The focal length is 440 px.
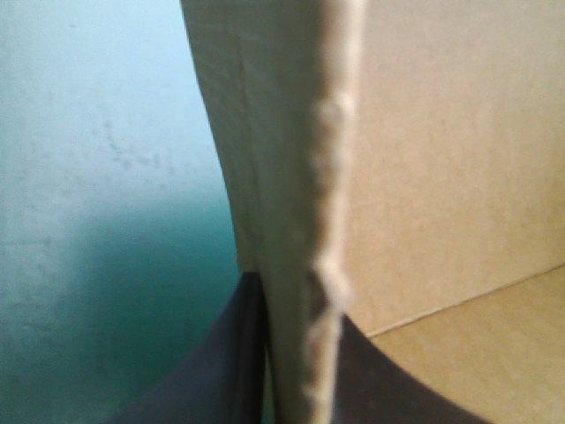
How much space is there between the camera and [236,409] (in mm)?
61

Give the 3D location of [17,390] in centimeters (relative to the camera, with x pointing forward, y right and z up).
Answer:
(22.6, -13.4, -10.3)

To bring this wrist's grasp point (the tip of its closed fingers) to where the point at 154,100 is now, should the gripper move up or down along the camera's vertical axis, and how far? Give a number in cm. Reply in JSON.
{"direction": "up", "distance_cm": 9.4}

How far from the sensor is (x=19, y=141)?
258 millimetres

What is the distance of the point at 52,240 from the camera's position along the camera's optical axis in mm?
254

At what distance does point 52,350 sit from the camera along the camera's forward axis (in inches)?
9.41

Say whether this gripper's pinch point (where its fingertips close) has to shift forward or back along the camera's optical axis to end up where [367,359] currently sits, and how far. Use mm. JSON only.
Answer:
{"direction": "back", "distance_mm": 45}

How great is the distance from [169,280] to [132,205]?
53 mm

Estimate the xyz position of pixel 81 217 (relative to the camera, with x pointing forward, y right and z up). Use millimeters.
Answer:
(264, -118, -17)

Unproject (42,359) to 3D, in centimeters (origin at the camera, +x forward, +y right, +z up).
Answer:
(23.6, -12.6, -9.1)

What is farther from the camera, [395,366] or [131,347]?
[131,347]

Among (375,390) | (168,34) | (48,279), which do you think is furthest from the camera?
(168,34)

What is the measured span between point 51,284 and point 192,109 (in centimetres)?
14.6

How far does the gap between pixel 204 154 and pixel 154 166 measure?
0.037 metres

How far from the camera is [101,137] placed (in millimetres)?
281

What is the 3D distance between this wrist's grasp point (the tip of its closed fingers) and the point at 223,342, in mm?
40

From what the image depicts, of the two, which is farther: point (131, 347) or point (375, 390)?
point (131, 347)

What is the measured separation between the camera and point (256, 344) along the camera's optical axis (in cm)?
8.3

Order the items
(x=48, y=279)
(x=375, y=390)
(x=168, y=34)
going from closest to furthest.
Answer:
(x=375, y=390) → (x=48, y=279) → (x=168, y=34)

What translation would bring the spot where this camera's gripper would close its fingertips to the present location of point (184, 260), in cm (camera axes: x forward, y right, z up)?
(16.5, -6.4, -1.4)

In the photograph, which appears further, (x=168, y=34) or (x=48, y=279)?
(x=168, y=34)

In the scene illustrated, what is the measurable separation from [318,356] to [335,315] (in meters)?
0.015

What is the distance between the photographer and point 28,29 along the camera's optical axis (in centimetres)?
27.7

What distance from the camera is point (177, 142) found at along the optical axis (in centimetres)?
30.4

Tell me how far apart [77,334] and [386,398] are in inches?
9.04

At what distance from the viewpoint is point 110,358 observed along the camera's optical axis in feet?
0.822

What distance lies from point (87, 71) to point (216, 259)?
0.149 meters
